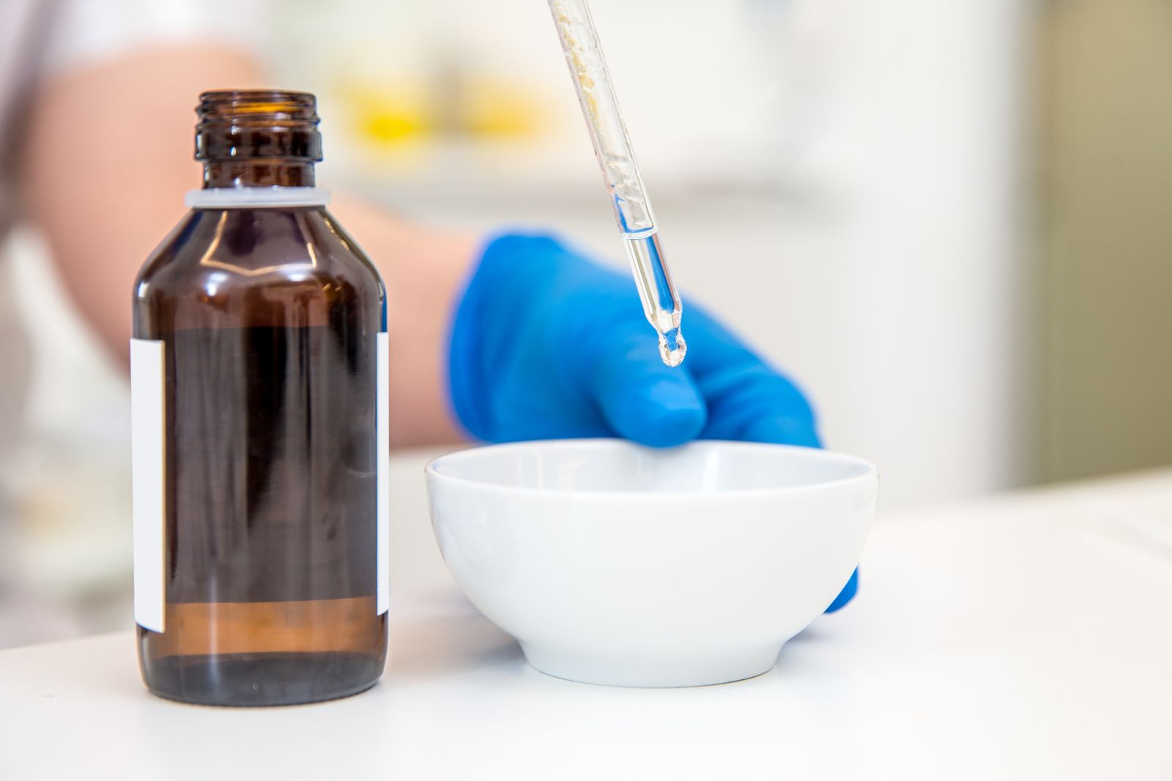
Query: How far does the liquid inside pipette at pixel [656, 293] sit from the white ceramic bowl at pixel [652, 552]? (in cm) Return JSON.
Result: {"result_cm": 7.0}
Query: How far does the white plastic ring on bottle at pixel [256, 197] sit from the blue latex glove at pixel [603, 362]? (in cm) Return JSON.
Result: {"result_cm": 12.8}
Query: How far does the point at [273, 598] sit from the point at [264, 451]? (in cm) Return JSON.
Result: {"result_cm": 3.2}
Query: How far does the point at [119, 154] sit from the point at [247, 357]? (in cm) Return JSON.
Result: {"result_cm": 34.3}
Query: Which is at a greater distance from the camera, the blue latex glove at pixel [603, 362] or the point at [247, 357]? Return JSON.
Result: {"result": "blue latex glove at pixel [603, 362]"}
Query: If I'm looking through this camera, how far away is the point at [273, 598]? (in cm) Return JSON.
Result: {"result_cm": 37.2}
